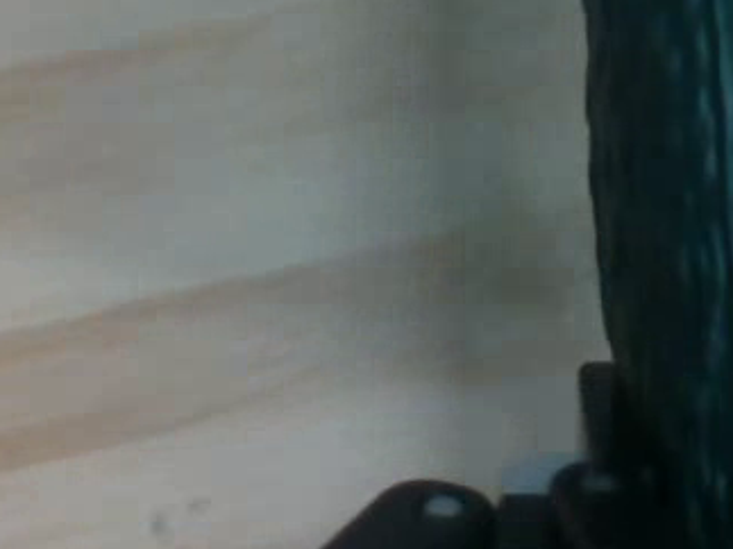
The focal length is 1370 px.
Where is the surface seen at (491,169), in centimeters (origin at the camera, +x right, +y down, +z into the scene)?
(2.3, -2.0, 25.3)

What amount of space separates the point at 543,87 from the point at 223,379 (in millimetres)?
80

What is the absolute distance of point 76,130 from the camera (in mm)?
259

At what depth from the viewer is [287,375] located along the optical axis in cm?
25.4

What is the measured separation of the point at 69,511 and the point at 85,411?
0.018m

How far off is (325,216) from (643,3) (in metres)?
0.119

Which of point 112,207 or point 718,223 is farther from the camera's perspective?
point 112,207

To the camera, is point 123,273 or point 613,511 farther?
point 123,273

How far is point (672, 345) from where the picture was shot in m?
0.144

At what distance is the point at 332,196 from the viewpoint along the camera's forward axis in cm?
25.5

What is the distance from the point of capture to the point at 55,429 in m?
0.257

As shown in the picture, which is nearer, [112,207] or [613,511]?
[613,511]

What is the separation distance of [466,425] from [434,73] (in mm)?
65

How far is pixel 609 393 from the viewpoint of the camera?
158mm

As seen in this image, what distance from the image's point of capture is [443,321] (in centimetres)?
25.2

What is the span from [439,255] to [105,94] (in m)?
0.068

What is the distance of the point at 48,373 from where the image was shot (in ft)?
0.844

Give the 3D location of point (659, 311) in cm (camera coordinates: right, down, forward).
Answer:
(3.1, 0.4, 14.5)

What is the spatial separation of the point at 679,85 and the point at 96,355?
146mm

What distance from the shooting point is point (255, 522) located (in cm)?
25.3

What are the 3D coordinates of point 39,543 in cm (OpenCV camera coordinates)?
(-5.7, 4.8, 25.6)
